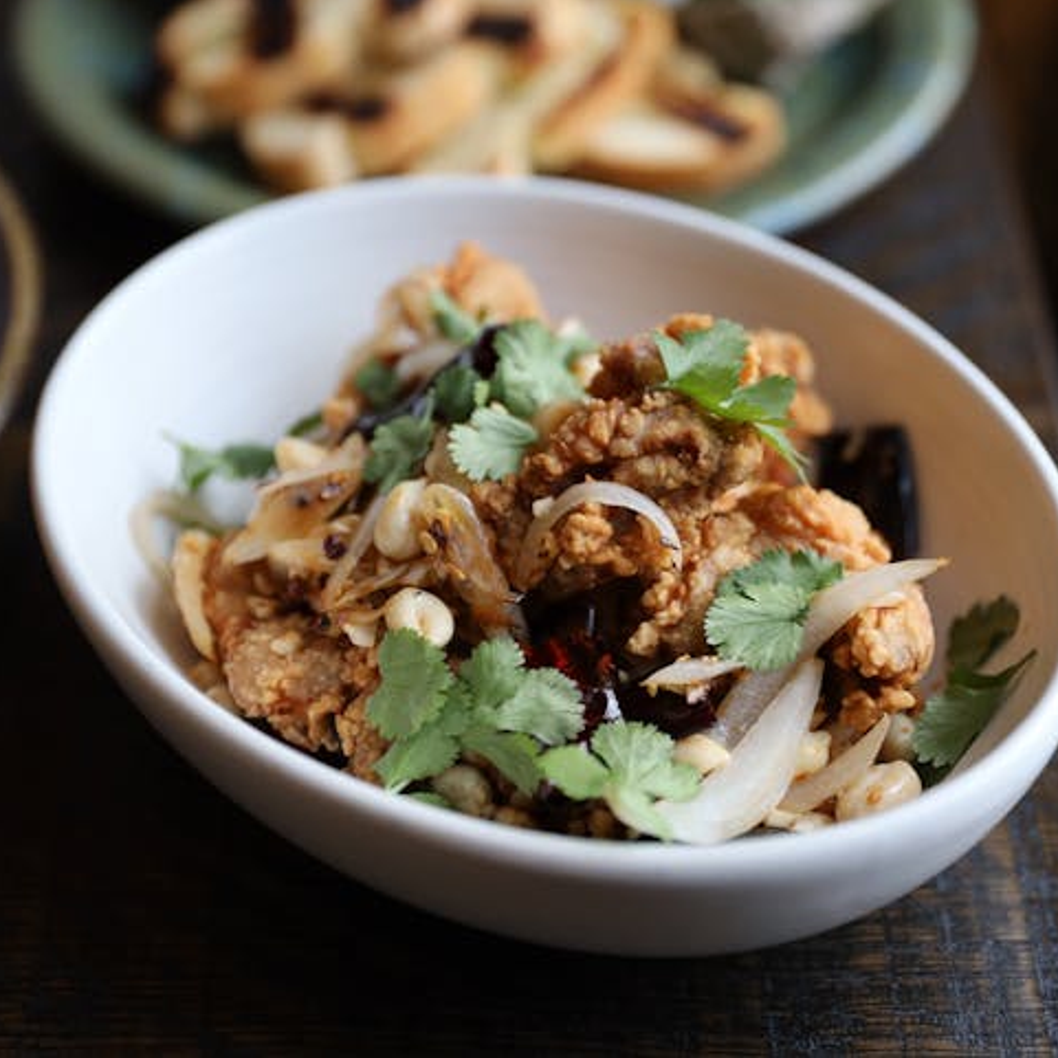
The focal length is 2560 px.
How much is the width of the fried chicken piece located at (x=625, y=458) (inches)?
1.1

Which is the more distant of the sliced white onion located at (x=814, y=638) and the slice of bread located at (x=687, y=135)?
slice of bread

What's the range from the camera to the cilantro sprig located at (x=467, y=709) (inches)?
15.6

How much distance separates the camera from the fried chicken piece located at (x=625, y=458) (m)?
0.406

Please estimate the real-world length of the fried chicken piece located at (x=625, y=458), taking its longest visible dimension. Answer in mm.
43

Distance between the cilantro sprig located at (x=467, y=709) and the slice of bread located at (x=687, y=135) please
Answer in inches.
10.1

